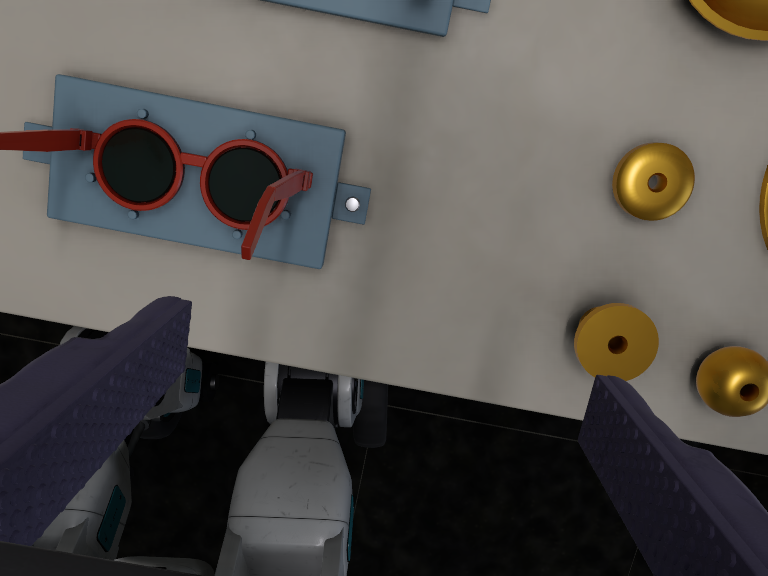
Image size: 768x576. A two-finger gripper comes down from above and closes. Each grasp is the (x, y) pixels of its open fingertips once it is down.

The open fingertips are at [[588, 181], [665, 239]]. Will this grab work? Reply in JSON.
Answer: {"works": false, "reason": "slips"}

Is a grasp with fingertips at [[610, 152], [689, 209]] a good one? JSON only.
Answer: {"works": true}

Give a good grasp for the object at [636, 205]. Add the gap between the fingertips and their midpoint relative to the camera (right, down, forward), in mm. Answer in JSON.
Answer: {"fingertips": [[633, 234], [667, 125]], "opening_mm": 70, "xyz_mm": [168, -68, 409]}

